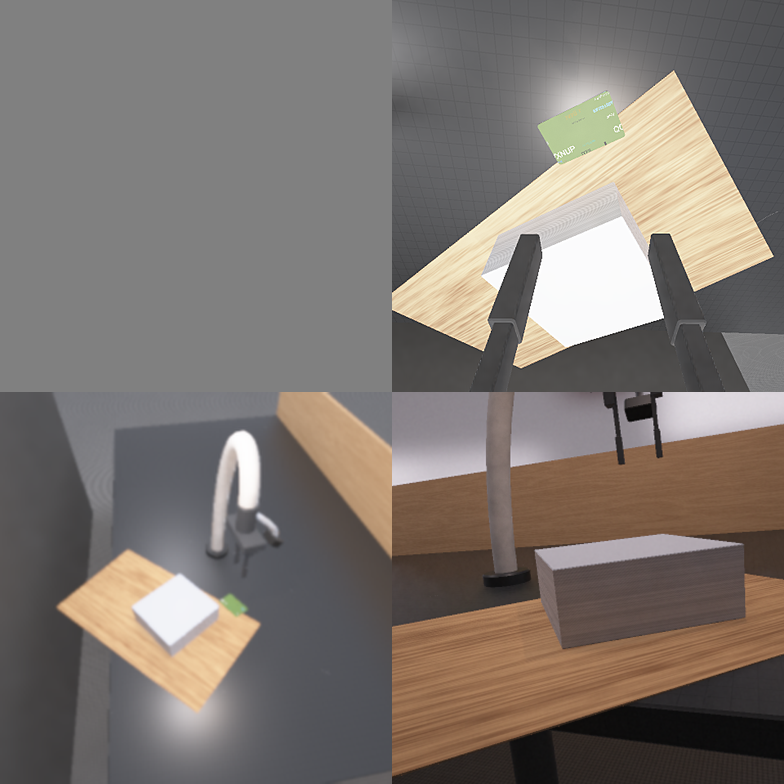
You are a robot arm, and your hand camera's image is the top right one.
Question: Seen from the camera, which is farther off, the box at pixel x=586, y=269 or point x=746, y=364?
[A] point x=746, y=364
[B] the box at pixel x=586, y=269
Answer: A

Question: Given point x=774, y=228 and point x=680, y=38, return the one closer to the camera.
[A] point x=680, y=38
[B] point x=774, y=228
Answer: A

Question: Please determine how far apart the card at pixel x=582, y=128 and the box at pixel x=586, y=269 are.
[A] 26.0 centimetres
[B] 16.4 centimetres
Answer: B

